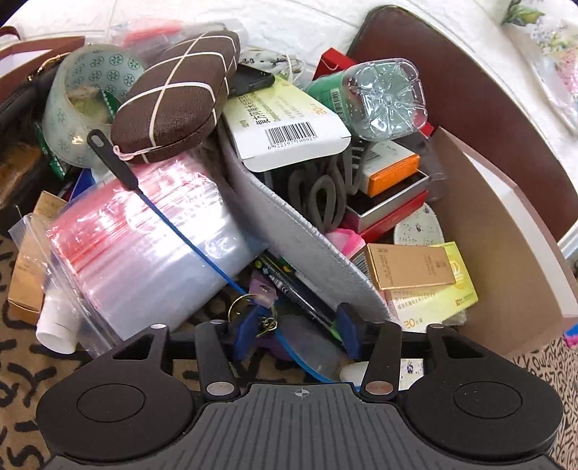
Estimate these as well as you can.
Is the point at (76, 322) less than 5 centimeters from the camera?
nope
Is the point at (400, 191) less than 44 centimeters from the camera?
yep
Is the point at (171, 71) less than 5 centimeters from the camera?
nope
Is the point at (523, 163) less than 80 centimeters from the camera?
yep
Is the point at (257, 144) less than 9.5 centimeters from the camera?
nope
